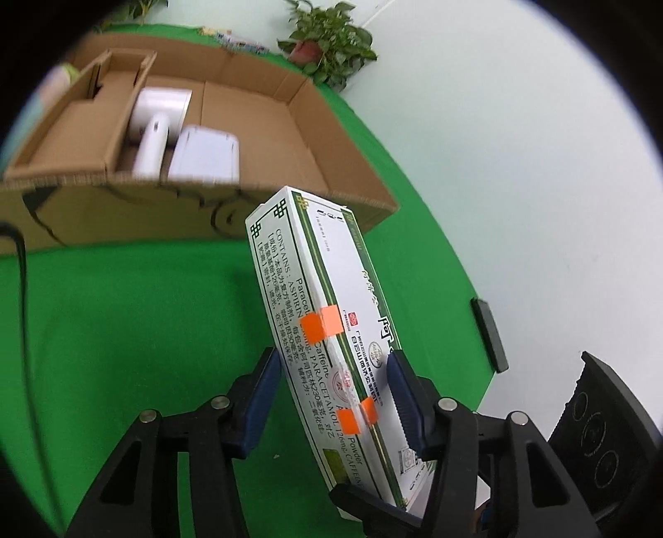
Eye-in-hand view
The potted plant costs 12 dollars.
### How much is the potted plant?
12 dollars

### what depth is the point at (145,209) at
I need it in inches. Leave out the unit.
4.7

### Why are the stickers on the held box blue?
The stickers on the held box are orange, not blue.

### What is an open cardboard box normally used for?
Storing or carrying things

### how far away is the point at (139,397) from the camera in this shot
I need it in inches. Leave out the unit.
4.2

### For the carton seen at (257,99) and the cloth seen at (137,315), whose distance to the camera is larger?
carton

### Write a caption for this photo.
A black robotic gripper holds a printed medicine box above a green surface.

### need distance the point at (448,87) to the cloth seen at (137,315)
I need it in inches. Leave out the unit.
33.9

